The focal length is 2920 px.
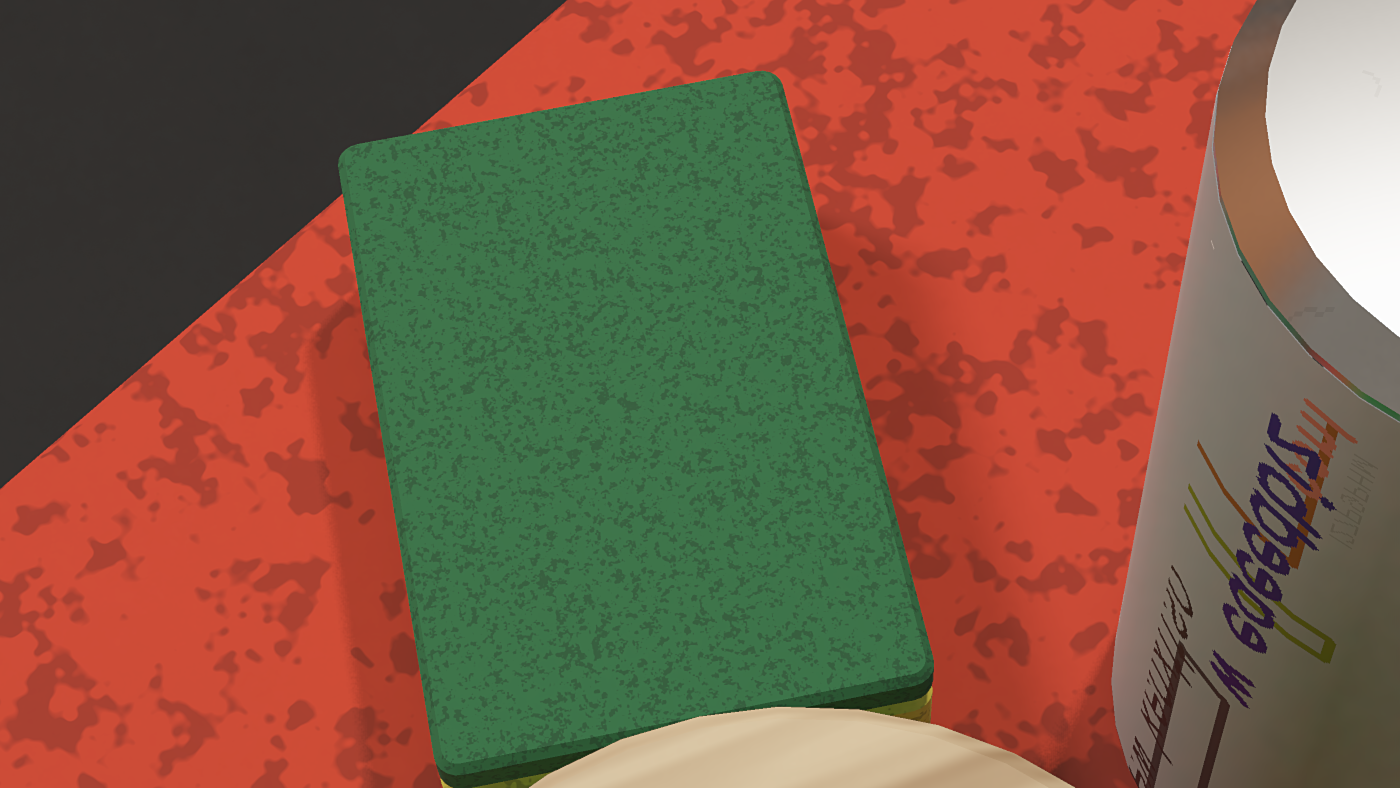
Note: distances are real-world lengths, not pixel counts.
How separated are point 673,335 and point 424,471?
1.37 inches

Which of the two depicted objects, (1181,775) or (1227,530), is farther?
(1181,775)

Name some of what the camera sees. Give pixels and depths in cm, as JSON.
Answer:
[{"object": "sponge", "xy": [624, 429], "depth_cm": 34.9}]

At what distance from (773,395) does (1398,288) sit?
11.7 centimetres

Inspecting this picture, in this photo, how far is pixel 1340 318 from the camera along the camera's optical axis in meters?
0.25

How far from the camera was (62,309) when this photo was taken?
1.36 meters

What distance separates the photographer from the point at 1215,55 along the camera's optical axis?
409 mm

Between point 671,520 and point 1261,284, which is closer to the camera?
point 1261,284

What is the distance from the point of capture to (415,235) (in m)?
0.36

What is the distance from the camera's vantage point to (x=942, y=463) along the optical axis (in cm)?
37.8

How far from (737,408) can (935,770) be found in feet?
0.35

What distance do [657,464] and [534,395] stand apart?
0.059 feet

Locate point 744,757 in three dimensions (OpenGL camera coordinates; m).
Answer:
(0.004, -0.031, -0.249)

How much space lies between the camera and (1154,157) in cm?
40.1

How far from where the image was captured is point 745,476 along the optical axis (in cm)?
34.5

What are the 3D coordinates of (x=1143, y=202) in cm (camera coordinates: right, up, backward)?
(6.0, 2.6, -39.7)

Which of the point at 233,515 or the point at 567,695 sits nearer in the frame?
the point at 567,695

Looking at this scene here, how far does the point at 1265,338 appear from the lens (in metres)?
0.25
